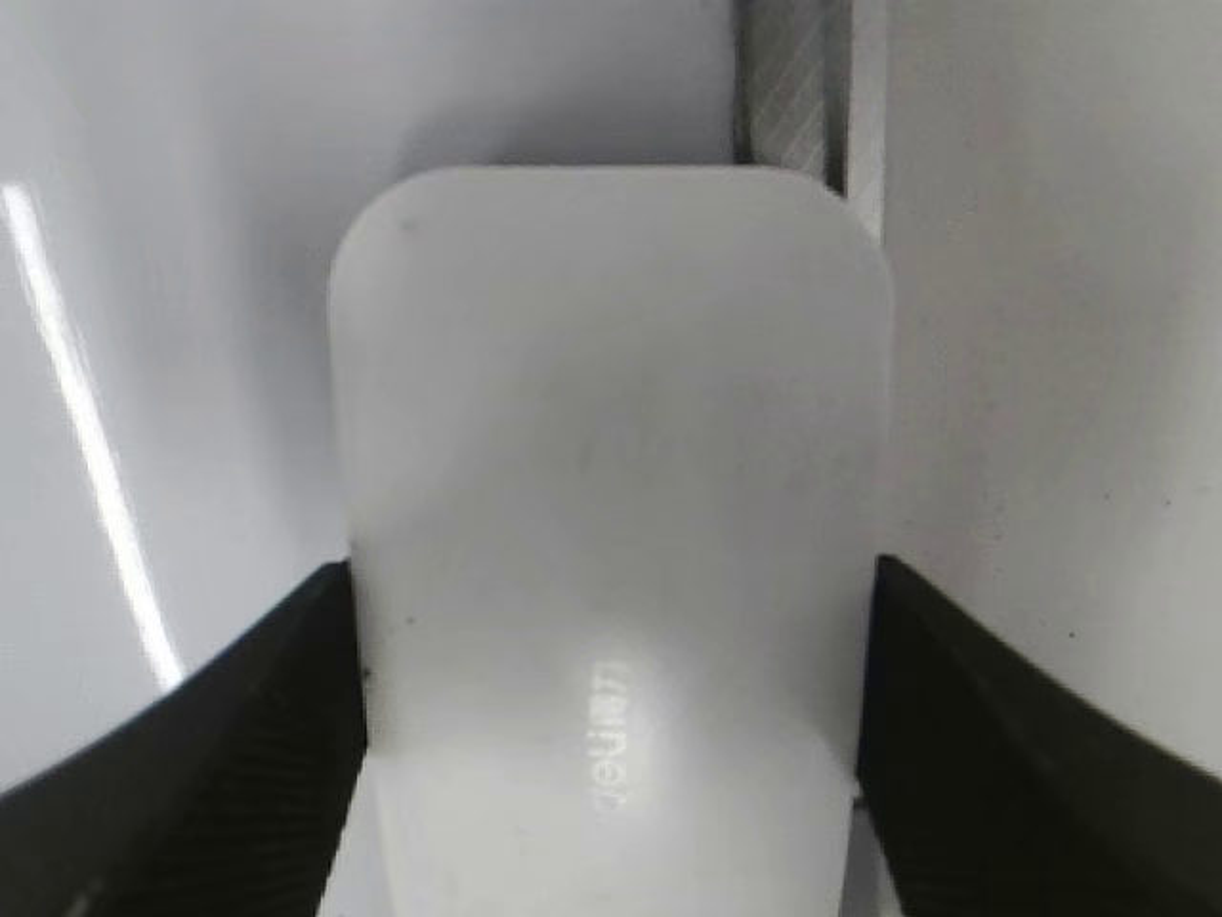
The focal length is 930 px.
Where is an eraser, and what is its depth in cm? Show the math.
Location: (611, 440)
Endpoints: (350, 541), (871, 541)
Size in the image = 871 - 350 = 521 px
Physical size ≈ 6.0 cm
Depth = focal length · physical size / size in the image = 930 · 6.0 / 521 = 10.7 cm
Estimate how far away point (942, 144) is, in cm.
13.0
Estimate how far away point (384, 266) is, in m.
0.101
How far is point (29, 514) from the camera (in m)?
0.148
